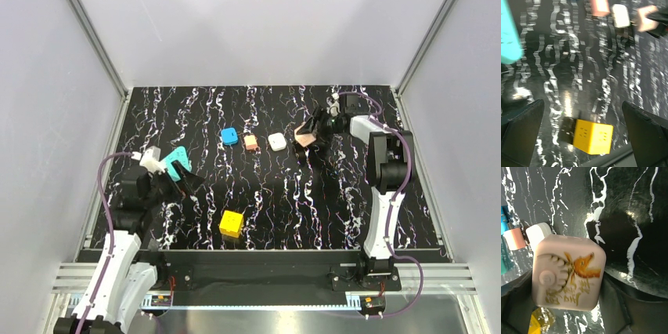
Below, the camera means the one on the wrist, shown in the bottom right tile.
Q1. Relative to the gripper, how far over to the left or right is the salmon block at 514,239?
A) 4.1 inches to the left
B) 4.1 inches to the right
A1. A) 4.1 inches to the left

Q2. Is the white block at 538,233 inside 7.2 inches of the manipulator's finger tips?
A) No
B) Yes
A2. B) Yes

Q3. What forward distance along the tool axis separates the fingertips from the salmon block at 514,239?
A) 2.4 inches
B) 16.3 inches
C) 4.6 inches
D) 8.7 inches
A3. C) 4.6 inches

